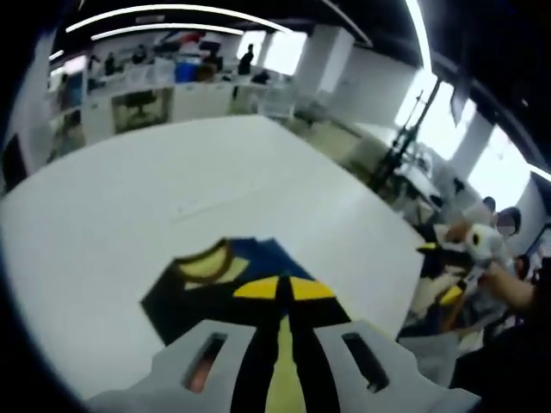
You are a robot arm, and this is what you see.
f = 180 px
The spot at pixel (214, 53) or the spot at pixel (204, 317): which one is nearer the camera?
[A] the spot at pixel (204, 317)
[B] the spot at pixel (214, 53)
[A] the spot at pixel (204, 317)
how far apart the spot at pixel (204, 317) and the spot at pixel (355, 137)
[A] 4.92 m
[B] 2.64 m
[A] 4.92 m
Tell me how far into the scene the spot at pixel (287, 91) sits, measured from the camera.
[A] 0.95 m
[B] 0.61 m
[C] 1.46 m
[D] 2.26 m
[D] 2.26 m
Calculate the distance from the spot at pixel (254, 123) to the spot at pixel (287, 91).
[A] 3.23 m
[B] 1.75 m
[B] 1.75 m
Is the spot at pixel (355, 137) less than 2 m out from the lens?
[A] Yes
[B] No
[B] No
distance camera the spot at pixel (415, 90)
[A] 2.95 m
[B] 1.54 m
[A] 2.95 m
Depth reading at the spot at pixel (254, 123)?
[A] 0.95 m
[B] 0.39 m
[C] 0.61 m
[A] 0.95 m
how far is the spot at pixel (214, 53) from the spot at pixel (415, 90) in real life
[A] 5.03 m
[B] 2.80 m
[A] 5.03 m
